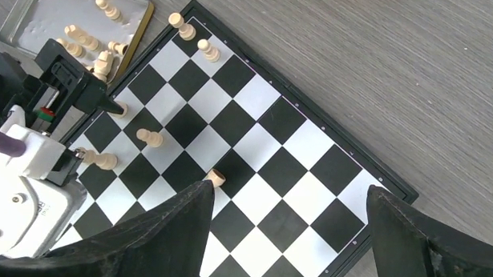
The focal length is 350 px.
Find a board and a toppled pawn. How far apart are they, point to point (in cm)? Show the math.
Board: at (241, 126), depth ~ 34.5 cm
Toppled pawn: at (149, 137), depth ~ 34.1 cm
Difference in the image plane ~ 9.1 cm
Depth difference = 34.5 - 34.1 = 0.4 cm
Straight-line distance = sqrt(difference in the image plane**2 + depth difference**2) = sqrt(9.1**2 + 0.4**2) = 9.1 cm
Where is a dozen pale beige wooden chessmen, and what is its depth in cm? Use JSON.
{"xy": [187, 30], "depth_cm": 36.7}
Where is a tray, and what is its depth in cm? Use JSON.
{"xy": [50, 7], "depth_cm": 45.3}
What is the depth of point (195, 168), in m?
0.346
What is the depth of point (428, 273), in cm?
8.0
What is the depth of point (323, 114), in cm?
33.2
